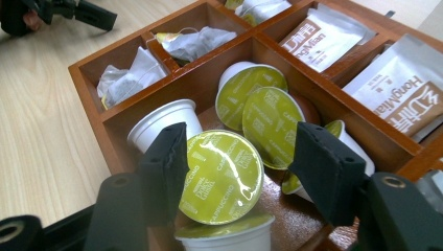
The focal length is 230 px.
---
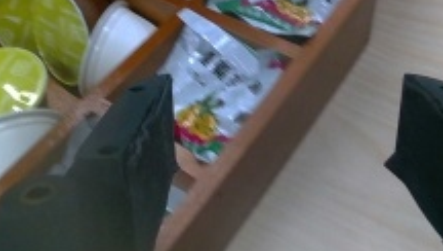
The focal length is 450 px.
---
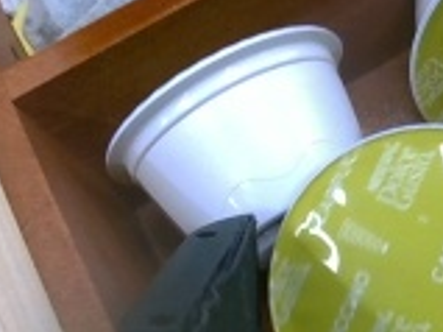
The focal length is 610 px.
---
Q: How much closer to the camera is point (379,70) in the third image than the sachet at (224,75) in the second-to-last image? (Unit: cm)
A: 4.2
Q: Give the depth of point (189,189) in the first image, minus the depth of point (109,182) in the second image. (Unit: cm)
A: 5.0
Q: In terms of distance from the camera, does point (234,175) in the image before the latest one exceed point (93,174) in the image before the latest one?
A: Yes
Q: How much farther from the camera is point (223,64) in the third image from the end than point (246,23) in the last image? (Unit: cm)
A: 4.2
